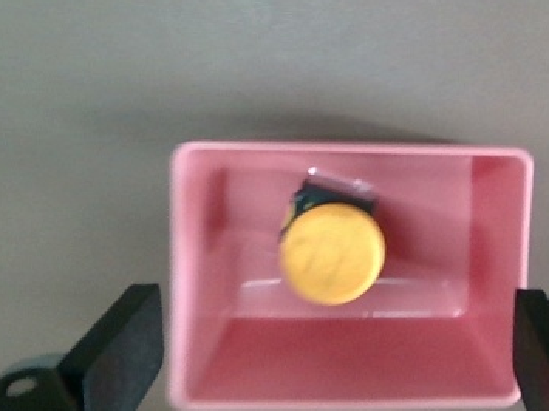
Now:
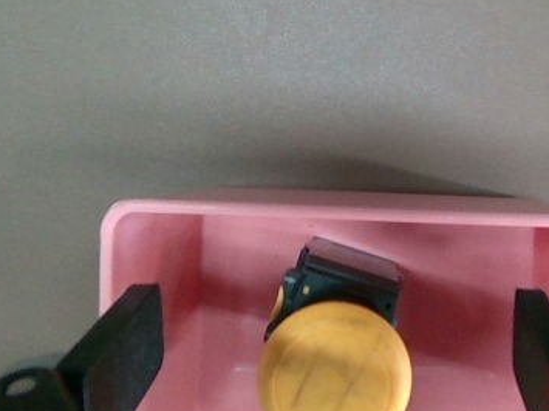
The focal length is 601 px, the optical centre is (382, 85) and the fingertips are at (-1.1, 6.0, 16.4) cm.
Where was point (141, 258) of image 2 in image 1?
[197, 184]
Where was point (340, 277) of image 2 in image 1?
[333, 193]
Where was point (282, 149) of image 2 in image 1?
[284, 109]
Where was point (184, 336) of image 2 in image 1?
[217, 248]
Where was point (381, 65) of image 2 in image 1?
[358, 46]
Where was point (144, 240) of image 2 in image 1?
[199, 171]
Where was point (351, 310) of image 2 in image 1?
[343, 208]
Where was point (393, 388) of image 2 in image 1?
[372, 256]
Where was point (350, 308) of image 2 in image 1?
[342, 207]
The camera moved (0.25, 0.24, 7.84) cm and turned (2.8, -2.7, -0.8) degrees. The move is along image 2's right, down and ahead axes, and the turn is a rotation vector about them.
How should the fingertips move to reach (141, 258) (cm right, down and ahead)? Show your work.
Same point in image 1: (197, 184)
Lens distortion: small
Without the rotation = (197, 184) rotated by (-2.8, 2.7, 0.8) degrees = (225, 211)
Parallax in x = 225 - 141 = 84 px
Pixels from centre = 225 - 382 = -157 px
Depth = (focal length * move right - pixels from centre * move ahead) / parallax = (601 * 0.25 - (-157) * 7.84) / 84 = (150.25 - (-1230.88)) / 84 = 1381.13 / 84 = 16.4 cm
Right of the camera = (x - centre x) * depth / focal length = (141 - 382) * 16.4 / 601 = -6.6 cm
Down from the camera = (y - centre y) * depth / focal length = (258 - 85) * 16.4 / 601 = 4.7 cm
Offset = (right, down, depth) - fingertips = (-6.6, 4.7, 16.4) - (-1.1, 6.0, 16.4) = (-5.5, -1.3, 0.0) cm
Between the fingers? no
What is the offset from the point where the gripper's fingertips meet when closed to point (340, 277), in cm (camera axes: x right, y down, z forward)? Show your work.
Same point in image 1: (333, 193)
Lens distortion: small
Without the rotation = (333, 193) rotated by (-2.8, 2.7, 0.8) degrees = (359, 223)
Parallax in y = 223 - 277 = -54 px
Pixels from centre = 223 - 85 = 138 px
Depth = (focal length * move down - pixels from centre * move ahead) / parallax = (601 * 0.24 - 138 * 7.84) / (-54) = (144.24 - 1081.92) / (-54) = -937.68 / (-54) = 17.4 cm
Right of the camera = (x - centre x) * depth / focal length = (340 - 382) * 17.4 / 601 = -1.2 cm
Down from the camera = (y - centre y) * depth / focal length = (277 - 85) * 17.4 / 601 = 5.6 cm
Offset = (right, down, depth) - fingertips = (-1.2, 5.6, 17.4) - (-1.1, 6.0, 16.4) = (-0.1, -0.4, 1.0) cm
Between the fingers? maybe
